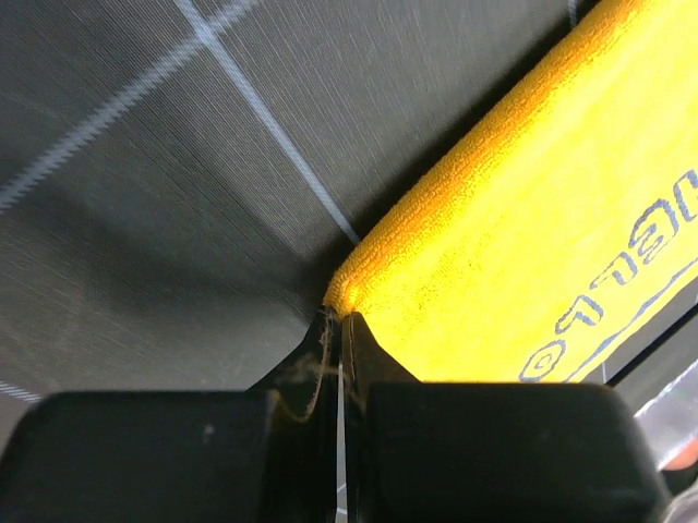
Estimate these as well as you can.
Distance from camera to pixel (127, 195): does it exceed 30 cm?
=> no
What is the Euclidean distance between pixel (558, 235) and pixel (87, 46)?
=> approximately 18 cm
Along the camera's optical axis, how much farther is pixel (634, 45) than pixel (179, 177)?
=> approximately 4 cm
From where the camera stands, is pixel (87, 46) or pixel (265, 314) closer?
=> pixel (87, 46)
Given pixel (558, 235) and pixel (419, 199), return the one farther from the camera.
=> pixel (558, 235)
